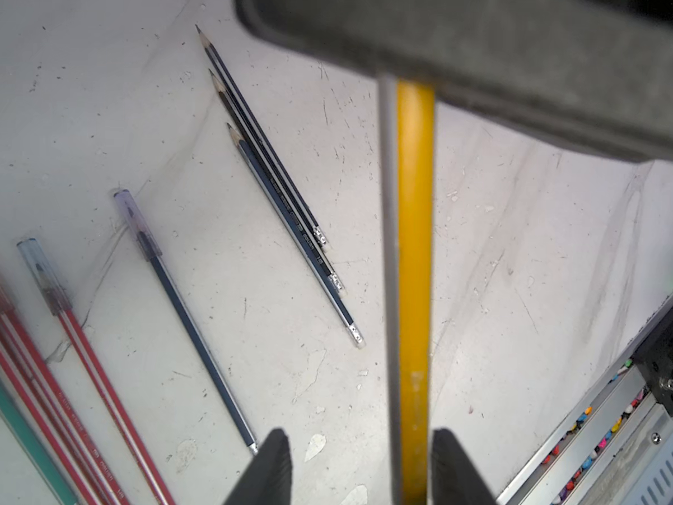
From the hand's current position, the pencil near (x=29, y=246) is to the left.
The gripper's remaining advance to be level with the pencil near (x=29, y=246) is 143 mm.
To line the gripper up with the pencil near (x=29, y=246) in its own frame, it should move 207 mm to the left and 23 mm down.
